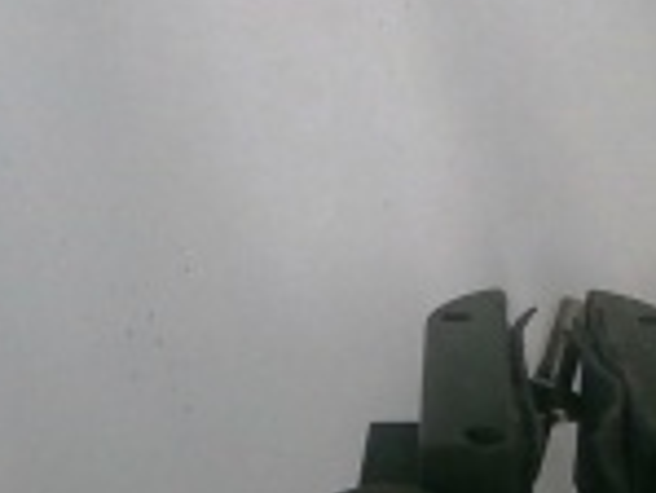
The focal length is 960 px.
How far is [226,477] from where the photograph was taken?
13.4 centimetres

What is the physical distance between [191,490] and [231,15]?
66mm

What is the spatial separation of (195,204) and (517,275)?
0.149ft

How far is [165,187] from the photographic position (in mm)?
139

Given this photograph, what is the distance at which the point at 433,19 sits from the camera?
0.435 feet

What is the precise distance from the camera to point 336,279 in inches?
5.22

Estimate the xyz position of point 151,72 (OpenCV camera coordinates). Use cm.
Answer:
(-2.3, -2.4, 14.1)

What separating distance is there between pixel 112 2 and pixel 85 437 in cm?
6.1

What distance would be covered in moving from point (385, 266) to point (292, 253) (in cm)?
1.3

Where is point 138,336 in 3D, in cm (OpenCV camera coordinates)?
(-2.6, 1.3, 13.8)

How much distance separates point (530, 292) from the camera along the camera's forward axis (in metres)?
0.126

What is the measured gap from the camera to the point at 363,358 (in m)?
0.131

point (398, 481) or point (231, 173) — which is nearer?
point (398, 481)

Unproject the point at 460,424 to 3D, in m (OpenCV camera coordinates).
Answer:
(0.012, 0.016, 0.082)

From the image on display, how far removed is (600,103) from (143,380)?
74 millimetres

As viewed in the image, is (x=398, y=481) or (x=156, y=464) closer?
(x=398, y=481)

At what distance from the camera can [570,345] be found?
4.54 inches

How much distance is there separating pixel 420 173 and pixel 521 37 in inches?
0.89

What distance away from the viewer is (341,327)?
5.20 inches

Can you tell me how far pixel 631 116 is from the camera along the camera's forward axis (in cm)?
12.6
